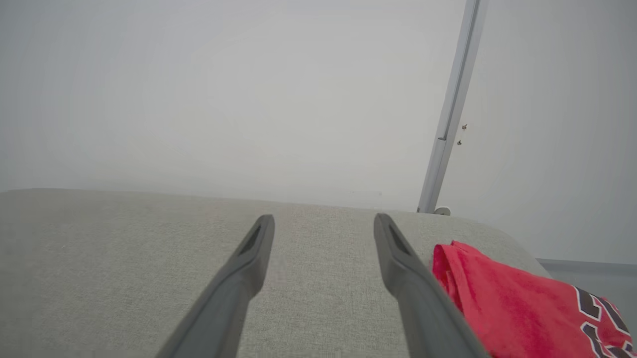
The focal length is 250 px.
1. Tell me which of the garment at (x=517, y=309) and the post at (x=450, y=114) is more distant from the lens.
The post
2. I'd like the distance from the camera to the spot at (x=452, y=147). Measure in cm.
57.1 cm
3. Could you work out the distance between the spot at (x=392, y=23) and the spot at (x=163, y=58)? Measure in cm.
47.2 cm
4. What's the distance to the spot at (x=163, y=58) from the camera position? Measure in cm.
50.3 cm
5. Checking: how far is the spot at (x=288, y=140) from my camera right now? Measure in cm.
58.0 cm
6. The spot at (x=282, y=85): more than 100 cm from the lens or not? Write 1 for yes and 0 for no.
0
